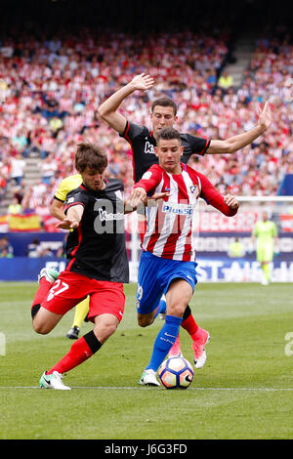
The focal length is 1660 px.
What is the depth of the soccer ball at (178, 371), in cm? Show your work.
Edges: (158, 374), (194, 374)
Real size ≈ 31.3 cm
Size in the image = 194 − 158 = 36 px
Depth = focal length × real size / size in the image = 1660 × 31.3 / 36 = 1443.3 cm
